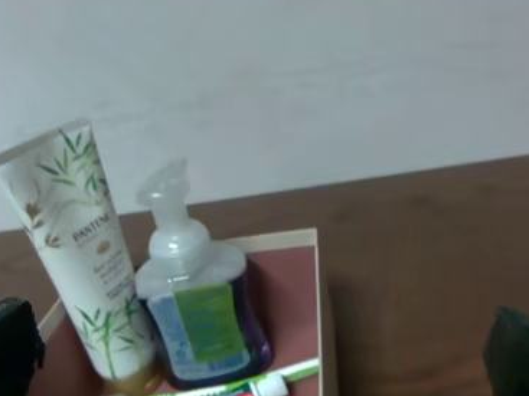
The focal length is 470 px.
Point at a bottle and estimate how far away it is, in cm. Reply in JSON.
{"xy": [190, 280], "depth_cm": 30.5}
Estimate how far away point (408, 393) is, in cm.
30.8
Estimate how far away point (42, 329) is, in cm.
31.4
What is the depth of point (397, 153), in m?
0.605
